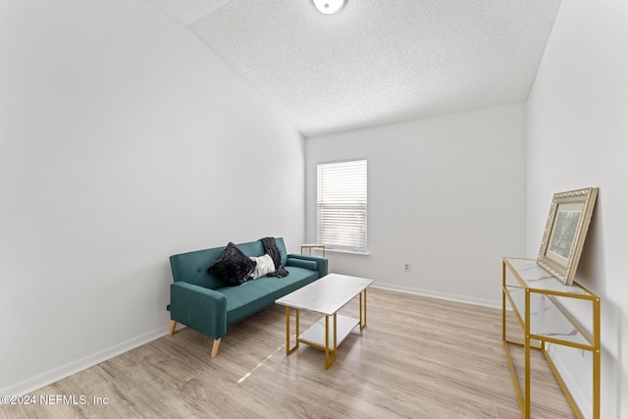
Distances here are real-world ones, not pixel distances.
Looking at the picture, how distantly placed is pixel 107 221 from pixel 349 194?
3148 millimetres

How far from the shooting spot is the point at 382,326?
2.56 m

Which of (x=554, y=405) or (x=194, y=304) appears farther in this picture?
(x=194, y=304)

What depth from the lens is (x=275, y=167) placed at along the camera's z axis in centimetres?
382

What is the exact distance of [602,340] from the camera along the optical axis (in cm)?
125

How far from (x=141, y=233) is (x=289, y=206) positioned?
224 centimetres

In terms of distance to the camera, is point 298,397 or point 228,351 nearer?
point 298,397

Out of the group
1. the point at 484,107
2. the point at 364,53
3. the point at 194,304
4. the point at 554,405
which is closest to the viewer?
the point at 554,405

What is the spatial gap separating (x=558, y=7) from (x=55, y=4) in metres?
3.82

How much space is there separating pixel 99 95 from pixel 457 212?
4.03 meters

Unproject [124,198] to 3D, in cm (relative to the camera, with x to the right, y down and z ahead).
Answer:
(-171, -10, 216)

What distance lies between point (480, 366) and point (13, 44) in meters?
4.09

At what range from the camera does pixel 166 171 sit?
2.47 meters

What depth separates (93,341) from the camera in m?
1.97

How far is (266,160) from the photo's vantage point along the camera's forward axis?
3654 mm

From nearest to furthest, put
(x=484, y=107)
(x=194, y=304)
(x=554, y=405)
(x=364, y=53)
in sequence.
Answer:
(x=554, y=405) < (x=194, y=304) < (x=364, y=53) < (x=484, y=107)

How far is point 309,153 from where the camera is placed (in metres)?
4.47

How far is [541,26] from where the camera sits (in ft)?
6.61

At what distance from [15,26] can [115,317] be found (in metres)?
2.26

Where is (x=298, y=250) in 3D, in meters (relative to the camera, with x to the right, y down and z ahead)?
(-0.27, 0.74, 4.32)

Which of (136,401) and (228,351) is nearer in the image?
(136,401)

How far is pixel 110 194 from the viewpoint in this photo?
6.81 ft

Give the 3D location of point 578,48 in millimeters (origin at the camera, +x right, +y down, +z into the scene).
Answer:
(1646, -1002, 1491)
